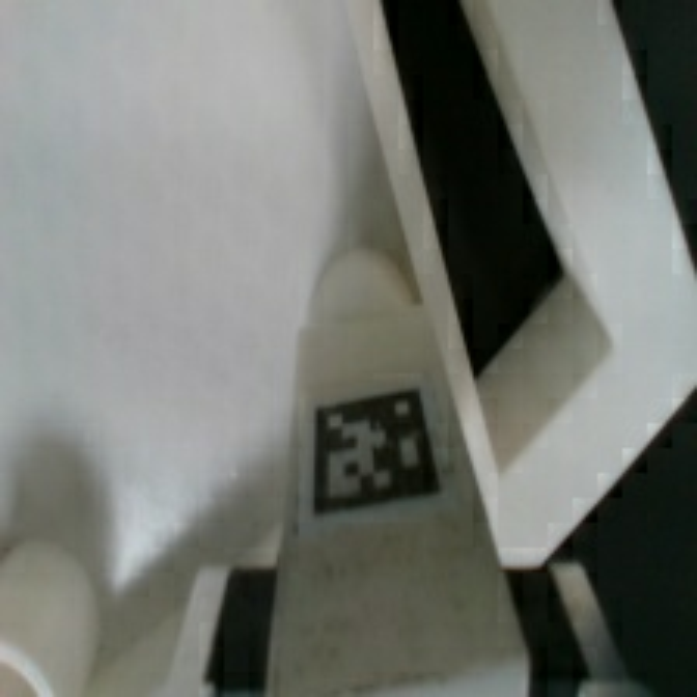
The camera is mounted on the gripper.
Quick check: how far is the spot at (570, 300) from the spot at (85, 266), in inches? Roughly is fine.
5 inches or so.
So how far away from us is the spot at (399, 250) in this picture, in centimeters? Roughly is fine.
Its depth is about 14 centimeters.
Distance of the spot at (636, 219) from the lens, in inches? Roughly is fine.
Somewhere near 4 inches.
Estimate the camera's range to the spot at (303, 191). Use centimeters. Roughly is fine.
Approximately 13 centimeters.
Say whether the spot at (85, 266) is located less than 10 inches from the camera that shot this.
yep
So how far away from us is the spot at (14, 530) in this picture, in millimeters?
Looks like 154 millimeters.
